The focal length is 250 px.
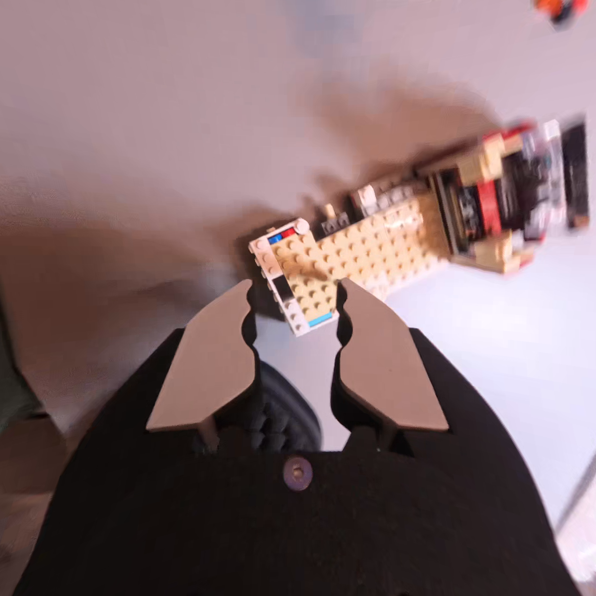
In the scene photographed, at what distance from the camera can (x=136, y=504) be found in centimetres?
4.5

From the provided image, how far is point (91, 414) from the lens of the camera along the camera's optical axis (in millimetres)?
175

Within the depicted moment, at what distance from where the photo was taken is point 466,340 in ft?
0.65

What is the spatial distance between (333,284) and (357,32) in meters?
0.14

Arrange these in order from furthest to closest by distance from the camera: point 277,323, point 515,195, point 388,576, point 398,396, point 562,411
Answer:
point 562,411
point 277,323
point 515,195
point 398,396
point 388,576

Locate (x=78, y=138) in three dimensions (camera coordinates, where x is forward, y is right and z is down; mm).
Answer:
(131, -115, -83)

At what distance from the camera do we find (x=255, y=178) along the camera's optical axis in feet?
0.48

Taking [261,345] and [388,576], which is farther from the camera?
[261,345]

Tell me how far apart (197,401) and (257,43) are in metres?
0.17

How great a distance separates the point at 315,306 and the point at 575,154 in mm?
145

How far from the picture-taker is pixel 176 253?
0.15 m

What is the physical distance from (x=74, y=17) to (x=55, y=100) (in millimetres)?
37

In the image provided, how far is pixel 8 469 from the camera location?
0.20m

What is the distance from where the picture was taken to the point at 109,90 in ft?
0.42

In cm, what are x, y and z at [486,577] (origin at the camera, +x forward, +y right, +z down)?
(3.8, 2.9, 4.2)

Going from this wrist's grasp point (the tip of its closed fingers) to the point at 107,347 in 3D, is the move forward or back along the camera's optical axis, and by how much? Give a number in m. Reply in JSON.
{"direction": "forward", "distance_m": 0.020}

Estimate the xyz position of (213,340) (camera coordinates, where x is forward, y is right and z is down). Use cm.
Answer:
(8.7, -2.9, 1.5)

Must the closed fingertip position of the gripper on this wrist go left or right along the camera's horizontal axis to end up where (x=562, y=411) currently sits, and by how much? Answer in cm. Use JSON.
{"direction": "right", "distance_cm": 24.9}

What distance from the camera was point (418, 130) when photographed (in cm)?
15.1

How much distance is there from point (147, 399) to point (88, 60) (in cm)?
16.6

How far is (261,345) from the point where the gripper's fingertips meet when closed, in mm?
60

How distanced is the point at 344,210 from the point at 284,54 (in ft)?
0.28

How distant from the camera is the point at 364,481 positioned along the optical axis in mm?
48

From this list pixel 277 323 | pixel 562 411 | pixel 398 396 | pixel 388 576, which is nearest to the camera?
pixel 388 576

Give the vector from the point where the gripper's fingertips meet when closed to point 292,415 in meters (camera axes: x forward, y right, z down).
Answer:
(0.034, -0.004, 0.092)

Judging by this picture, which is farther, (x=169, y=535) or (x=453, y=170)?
(x=453, y=170)
